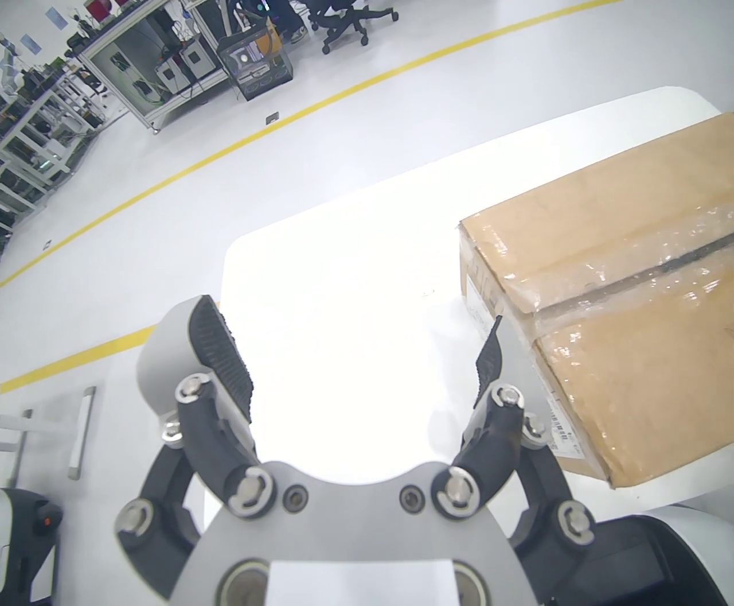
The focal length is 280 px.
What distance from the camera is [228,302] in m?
0.558

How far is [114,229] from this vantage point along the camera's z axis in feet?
6.914

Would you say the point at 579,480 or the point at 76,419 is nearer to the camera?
the point at 579,480

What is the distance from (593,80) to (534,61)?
0.363m

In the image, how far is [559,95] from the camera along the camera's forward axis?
4.246 feet

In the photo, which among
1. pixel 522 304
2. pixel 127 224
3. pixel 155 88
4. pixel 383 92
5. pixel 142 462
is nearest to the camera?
pixel 522 304

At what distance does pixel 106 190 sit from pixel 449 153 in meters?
3.113

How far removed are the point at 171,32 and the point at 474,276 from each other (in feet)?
12.508

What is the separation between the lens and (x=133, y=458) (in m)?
1.179

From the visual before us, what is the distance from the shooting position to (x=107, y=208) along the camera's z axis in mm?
2320

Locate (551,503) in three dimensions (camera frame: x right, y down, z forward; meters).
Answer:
(0.052, 0.053, 0.070)

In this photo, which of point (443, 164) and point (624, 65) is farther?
point (624, 65)

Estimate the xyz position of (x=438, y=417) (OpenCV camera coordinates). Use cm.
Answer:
(10.6, 14.5, 35.3)

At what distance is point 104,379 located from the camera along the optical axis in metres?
1.445

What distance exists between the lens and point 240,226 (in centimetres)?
160.6

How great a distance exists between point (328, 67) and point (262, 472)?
9.259 ft

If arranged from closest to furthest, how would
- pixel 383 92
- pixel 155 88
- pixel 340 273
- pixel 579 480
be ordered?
pixel 579 480, pixel 340 273, pixel 383 92, pixel 155 88

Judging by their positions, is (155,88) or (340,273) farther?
(155,88)

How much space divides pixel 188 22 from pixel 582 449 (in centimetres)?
366.7

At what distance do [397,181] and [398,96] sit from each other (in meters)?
1.554

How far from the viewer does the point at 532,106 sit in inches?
51.73

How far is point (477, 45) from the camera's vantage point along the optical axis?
1.671 m

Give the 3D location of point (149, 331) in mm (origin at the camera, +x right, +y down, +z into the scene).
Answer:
(-1160, 145, 1485)
